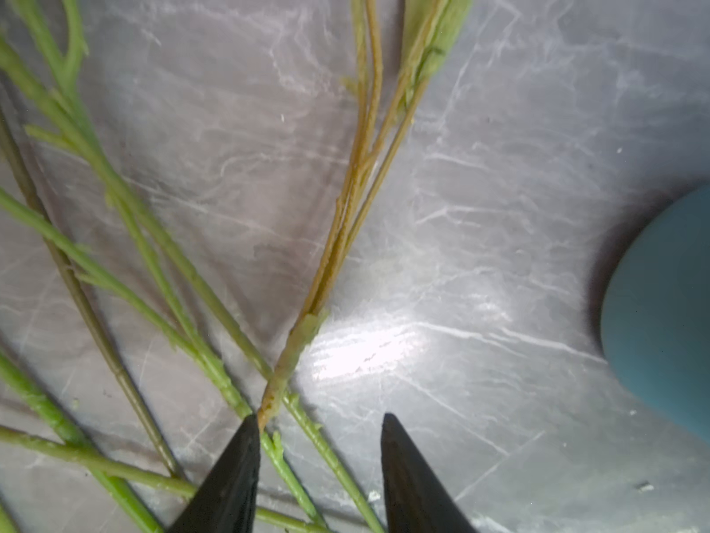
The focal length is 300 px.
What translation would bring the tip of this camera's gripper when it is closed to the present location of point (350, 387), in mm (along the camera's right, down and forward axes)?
(9, 3, 45)

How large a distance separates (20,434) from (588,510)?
283 millimetres

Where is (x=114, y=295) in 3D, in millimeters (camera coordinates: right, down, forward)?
(-99, 11, 112)

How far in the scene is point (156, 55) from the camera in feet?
0.312

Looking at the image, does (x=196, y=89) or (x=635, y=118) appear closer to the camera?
(x=196, y=89)

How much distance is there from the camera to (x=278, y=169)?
0.111m

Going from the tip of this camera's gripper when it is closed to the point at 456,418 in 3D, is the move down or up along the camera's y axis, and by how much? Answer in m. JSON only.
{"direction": "down", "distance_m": 0.020}

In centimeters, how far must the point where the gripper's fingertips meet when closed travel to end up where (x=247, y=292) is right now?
5.8

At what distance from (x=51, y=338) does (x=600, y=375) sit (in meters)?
0.250

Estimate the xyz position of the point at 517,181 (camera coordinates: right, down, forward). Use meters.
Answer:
(0.064, -0.032, 0.128)

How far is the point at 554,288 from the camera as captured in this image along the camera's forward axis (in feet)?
0.471

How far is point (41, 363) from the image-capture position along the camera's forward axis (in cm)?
11.3

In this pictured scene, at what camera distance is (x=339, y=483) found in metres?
0.153

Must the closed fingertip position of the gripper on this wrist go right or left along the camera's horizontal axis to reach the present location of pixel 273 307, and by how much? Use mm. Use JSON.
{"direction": "left", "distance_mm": 24}

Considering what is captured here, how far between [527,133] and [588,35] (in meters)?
0.036

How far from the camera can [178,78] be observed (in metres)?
0.098

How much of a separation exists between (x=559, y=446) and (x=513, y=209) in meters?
0.120

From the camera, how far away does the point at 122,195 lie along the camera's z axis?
0.304ft

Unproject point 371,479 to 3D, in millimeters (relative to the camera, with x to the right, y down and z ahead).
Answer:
(7, 100, 154)

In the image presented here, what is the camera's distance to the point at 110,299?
0.367 feet

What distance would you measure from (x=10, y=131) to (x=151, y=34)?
5.9 cm

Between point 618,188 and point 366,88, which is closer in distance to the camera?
point 366,88

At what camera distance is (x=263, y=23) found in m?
0.099

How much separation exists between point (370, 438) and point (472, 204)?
0.112 metres

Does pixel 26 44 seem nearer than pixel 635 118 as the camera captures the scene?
Yes
